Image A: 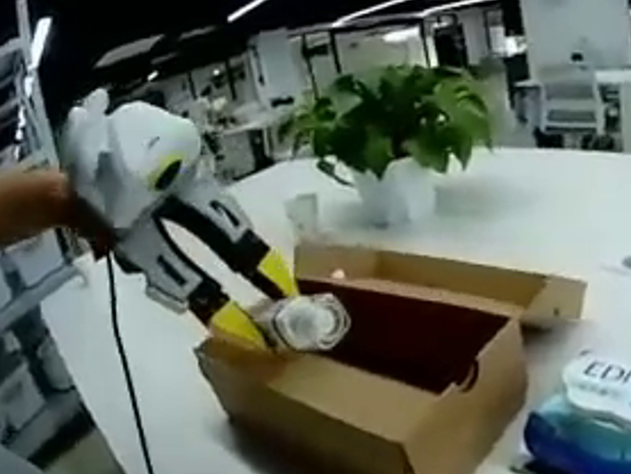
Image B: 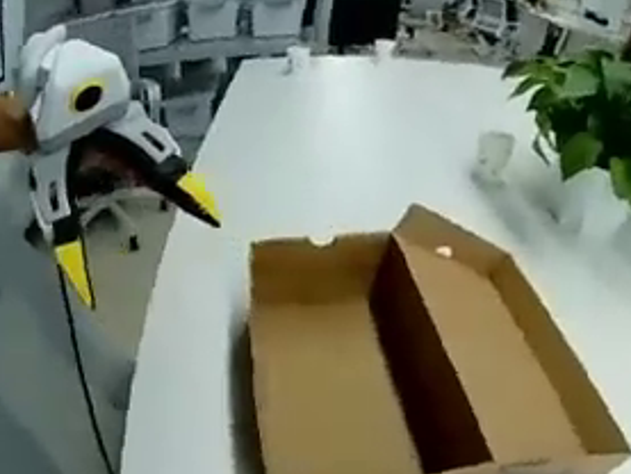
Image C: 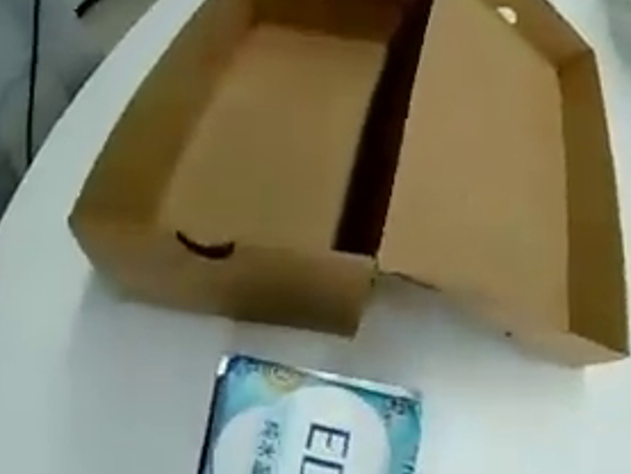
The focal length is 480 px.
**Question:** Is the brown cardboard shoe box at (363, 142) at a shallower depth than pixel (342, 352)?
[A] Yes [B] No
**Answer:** B

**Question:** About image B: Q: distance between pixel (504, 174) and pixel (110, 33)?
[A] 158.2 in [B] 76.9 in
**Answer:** B

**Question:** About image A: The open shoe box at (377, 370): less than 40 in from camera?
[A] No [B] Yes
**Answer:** B

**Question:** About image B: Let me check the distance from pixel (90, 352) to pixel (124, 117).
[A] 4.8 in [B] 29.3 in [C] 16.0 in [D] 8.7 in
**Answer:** D

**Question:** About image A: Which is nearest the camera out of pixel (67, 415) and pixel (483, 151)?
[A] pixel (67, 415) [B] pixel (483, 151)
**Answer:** B

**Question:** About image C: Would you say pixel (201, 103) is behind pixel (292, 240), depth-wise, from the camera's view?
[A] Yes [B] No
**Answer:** A

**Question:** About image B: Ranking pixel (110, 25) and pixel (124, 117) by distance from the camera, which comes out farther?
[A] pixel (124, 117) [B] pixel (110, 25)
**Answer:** B

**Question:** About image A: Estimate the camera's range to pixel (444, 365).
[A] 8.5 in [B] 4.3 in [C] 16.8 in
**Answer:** C

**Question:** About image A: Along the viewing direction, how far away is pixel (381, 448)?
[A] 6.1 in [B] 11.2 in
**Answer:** B

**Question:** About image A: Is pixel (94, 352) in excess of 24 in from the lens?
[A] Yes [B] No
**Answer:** A

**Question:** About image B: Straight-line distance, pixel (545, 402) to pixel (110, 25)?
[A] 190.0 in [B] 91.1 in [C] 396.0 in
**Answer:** B

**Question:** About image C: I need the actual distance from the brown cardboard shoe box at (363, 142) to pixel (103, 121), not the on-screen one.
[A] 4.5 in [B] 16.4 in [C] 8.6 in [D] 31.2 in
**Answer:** C

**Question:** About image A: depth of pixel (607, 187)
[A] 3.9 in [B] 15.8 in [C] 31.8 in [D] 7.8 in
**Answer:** C

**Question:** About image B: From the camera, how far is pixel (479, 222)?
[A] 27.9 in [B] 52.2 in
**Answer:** A

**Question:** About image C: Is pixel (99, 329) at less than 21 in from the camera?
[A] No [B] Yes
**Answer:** B

